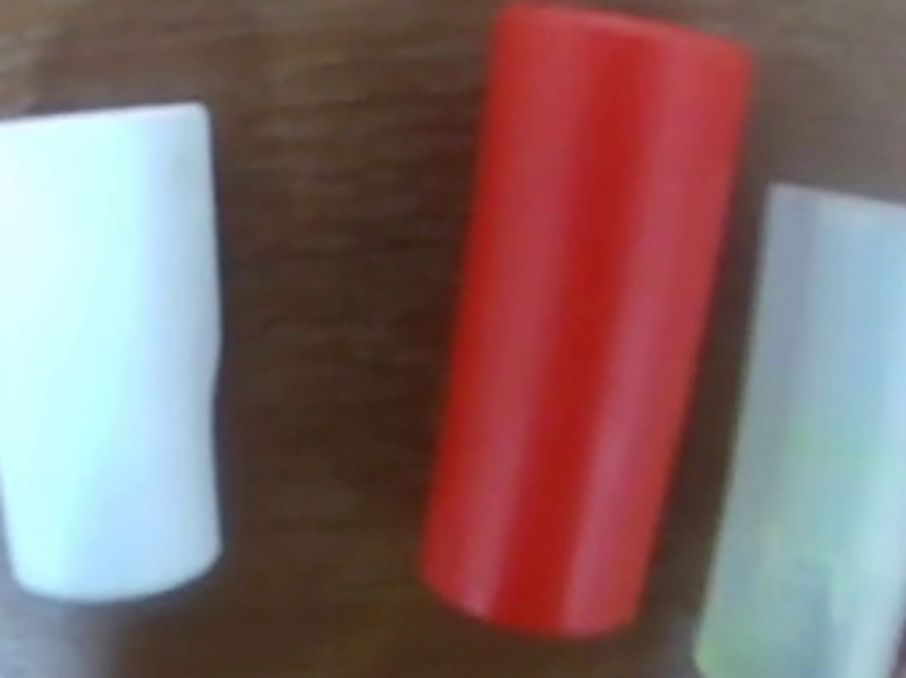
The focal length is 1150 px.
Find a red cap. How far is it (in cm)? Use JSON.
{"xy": [611, 126], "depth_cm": 6.4}
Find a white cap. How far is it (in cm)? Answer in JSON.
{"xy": [85, 204], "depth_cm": 6.9}
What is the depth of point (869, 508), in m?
0.07
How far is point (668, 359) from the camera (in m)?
0.07
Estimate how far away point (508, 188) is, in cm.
6.8
